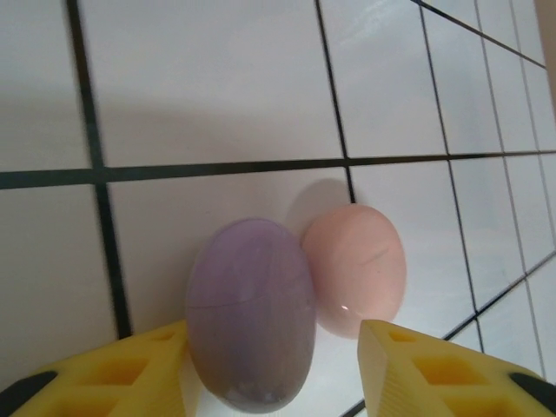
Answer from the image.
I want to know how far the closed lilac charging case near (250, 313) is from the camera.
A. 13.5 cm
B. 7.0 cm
B

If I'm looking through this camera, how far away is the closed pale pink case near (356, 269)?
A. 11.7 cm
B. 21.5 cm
A

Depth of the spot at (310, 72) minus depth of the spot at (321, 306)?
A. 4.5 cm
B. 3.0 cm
B

